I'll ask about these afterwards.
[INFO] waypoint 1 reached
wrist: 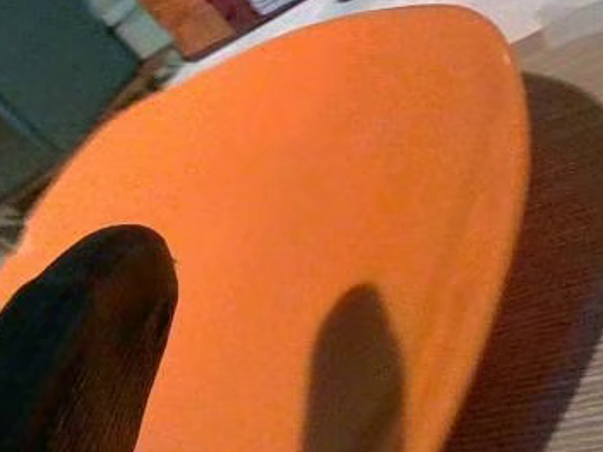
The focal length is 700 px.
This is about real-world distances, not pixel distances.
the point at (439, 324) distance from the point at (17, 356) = 6.6 cm
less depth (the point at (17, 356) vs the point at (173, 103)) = the point at (17, 356)
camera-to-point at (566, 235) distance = 12.9 cm
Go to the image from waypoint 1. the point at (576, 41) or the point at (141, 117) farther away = the point at (141, 117)
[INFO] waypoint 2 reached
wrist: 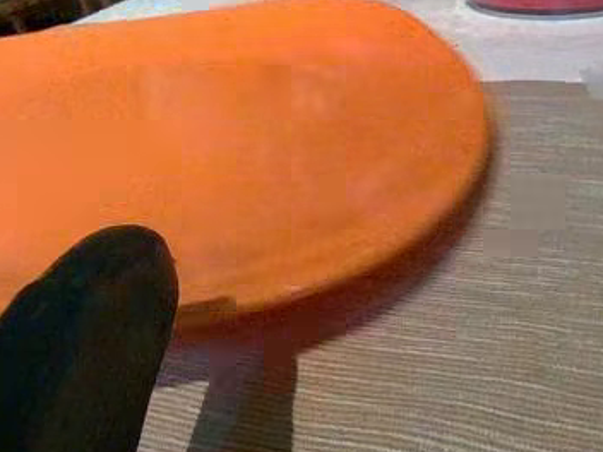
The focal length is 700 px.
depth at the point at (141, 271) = 9.1 cm
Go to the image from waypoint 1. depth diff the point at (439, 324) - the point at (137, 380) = 2.2 cm
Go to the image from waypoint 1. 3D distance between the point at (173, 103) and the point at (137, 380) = 18.1 cm
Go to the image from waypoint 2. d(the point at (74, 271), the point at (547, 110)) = 17.0 cm
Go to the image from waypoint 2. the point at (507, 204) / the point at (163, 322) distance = 9.7 cm
